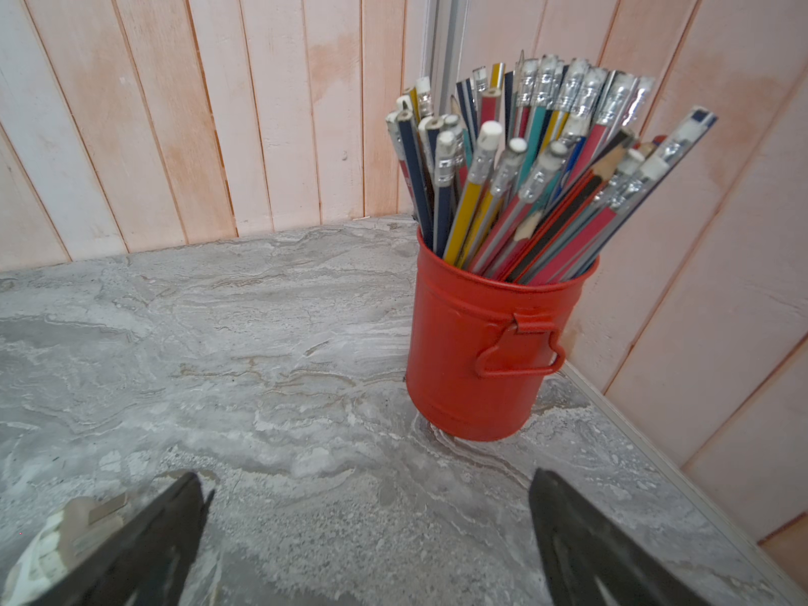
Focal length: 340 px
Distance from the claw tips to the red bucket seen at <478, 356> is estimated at ten centimetres.
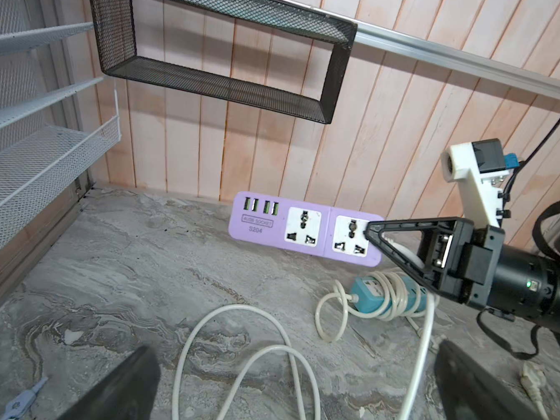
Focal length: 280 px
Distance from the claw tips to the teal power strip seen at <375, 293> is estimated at thirty-eight centimetres.
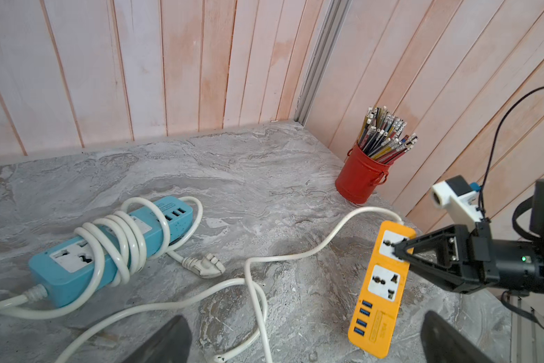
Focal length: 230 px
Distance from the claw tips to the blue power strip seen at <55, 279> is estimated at twenty-five centimetres.
